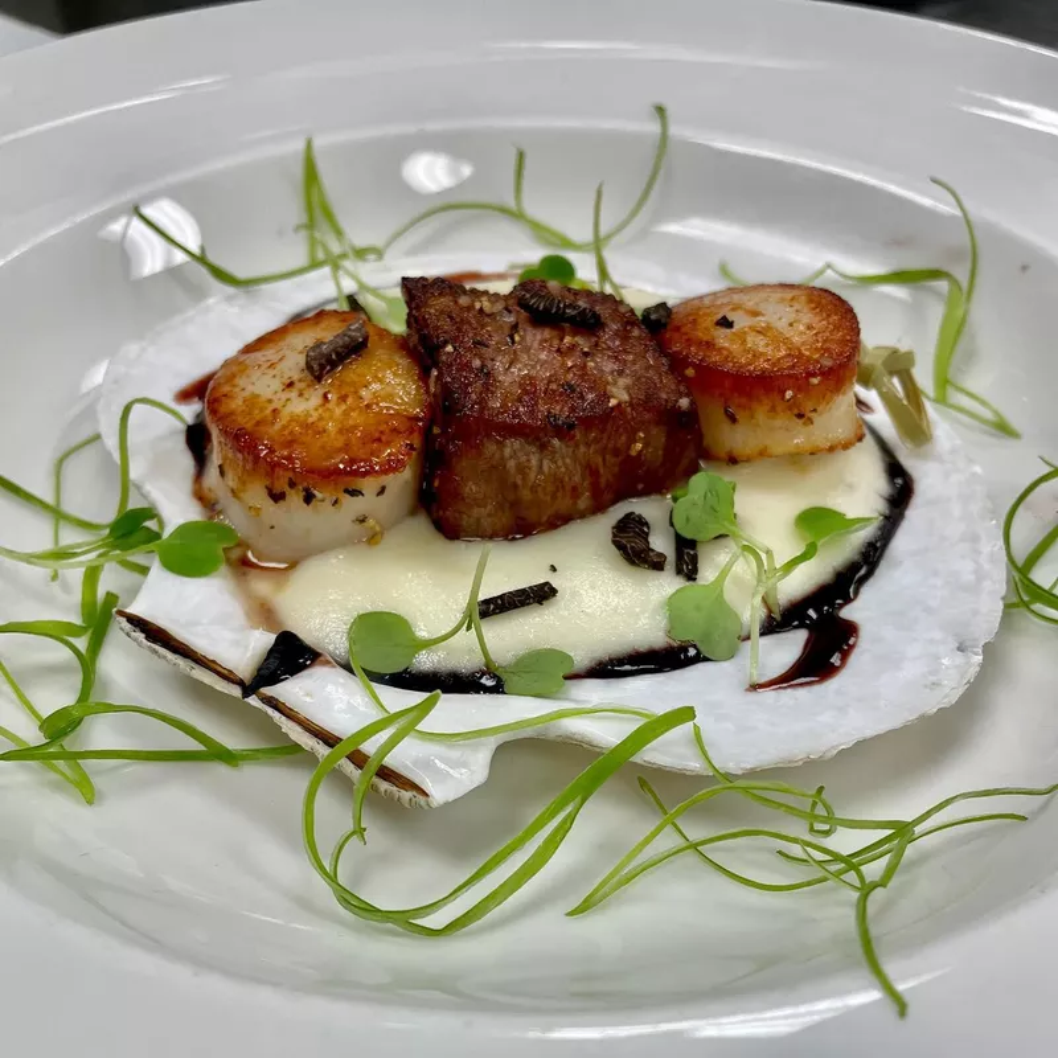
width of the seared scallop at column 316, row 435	1.3 in
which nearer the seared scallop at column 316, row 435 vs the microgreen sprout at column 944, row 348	the seared scallop
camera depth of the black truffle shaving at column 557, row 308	9.0 in
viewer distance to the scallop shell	8.3 in
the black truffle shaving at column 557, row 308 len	0.5 in
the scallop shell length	5.0 in
